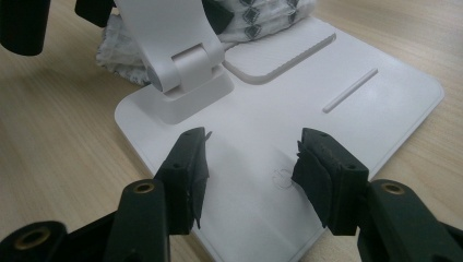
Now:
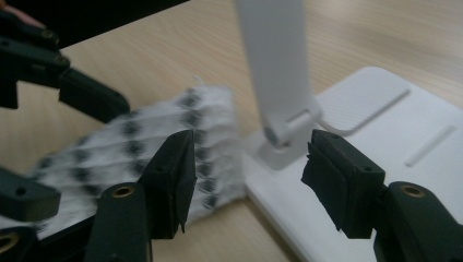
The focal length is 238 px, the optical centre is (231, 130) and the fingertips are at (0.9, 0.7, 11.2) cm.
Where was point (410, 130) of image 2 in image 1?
[332, 75]
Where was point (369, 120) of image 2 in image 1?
[289, 66]
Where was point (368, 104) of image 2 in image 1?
[289, 48]
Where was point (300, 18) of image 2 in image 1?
out of view
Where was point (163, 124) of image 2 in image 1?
out of view
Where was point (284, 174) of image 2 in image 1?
[179, 127]
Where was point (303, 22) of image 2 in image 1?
out of view
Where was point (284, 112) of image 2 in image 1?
[169, 48]
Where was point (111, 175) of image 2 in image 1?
out of view
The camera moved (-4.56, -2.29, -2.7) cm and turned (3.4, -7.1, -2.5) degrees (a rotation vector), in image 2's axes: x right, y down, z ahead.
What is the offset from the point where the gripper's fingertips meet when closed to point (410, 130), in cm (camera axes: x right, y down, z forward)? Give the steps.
In image 1: (332, 75)
Lens distortion: small
Corrected for the turn = (332, 75) rotated by (-3.4, 7.1, 2.5) degrees = (370, 92)
Shift in x = 370 - 410 = -40 px
Pixels from centre = 370 - 231 = 139 px
Depth = (focal length * move right - pixels from centre * move ahead) / shift = (238 * (-4.56) - 139 * (-2.7)) / (-40) = (-1085.28 - (-375.3)) / (-40) = -709.98 / (-40) = 17.7 cm
Right of the camera = (x - centre x) * depth / focal length = (410 - 231) * 17.7 / 238 = 13.3 cm
Down from the camera = (y - centre y) * depth / focal length = (130 - 130) * 17.7 / 238 = 0.0 cm
From the fingertips = (right, down, depth) - fingertips = (13.3, 0.0, 17.7) - (0.9, 0.7, 11.2) = (12.4, -0.7, 6.5) cm
If I closed now, would that point be between the fingertips? no
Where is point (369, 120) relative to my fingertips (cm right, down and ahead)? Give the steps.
In image 1: (289, 66)
Lens distortion: small
Corrected for the turn = (289, 66) rotated by (-3.4, 7.1, 2.5) degrees = (323, 82)
Shift in x = 323 - 369 = -46 px
Pixels from centre = 323 - 231 = 92 px
Depth = (focal length * move right - pixels from centre * move ahead) / shift = (238 * (-4.56) - 92 * (-2.7)) / (-46) = (-1085.28 - (-248.4)) / (-46) = -836.88 / (-46) = 18.2 cm
Right of the camera = (x - centre x) * depth / focal length = (369 - 231) * 18.2 / 238 = 10.6 cm
Down from the camera = (y - centre y) * depth / focal length = (120 - 130) * 18.2 / 238 = -0.8 cm
From the fingertips = (right, down, depth) - fingertips = (10.6, -0.8, 18.2) - (0.9, 0.7, 11.2) = (9.7, -1.5, 7.0) cm
If I closed now, would that point be between the fingertips? no
